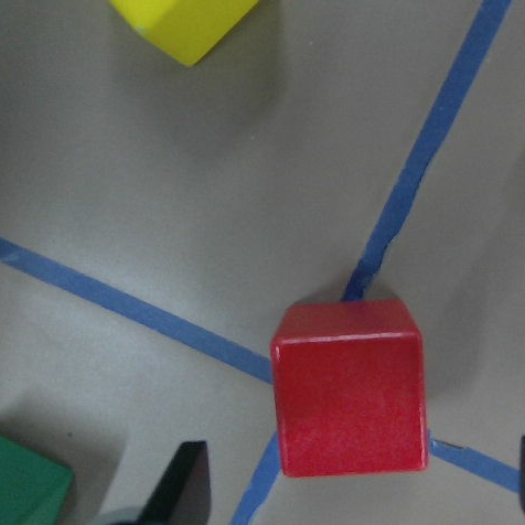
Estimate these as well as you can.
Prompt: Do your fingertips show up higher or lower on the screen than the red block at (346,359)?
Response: lower

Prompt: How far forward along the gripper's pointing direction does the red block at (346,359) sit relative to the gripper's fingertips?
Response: roughly 0.3 in

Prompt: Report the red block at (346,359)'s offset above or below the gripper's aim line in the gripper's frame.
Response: up by 1.1 in

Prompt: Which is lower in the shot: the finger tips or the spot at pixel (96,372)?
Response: the finger tips

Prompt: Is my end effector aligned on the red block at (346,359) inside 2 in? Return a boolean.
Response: true

